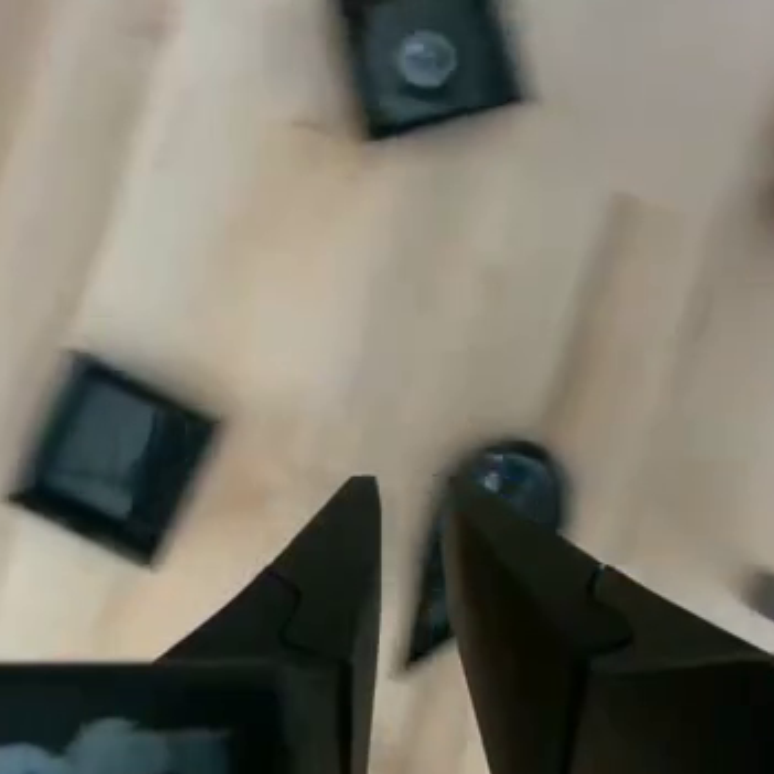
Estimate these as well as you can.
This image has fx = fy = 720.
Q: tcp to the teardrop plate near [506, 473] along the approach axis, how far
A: 15.3 centimetres.
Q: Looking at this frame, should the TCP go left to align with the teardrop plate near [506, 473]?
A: Nope.
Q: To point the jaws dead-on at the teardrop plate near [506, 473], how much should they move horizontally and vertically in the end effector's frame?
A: 4.6 centimetres right / 7.0 centimetres down.
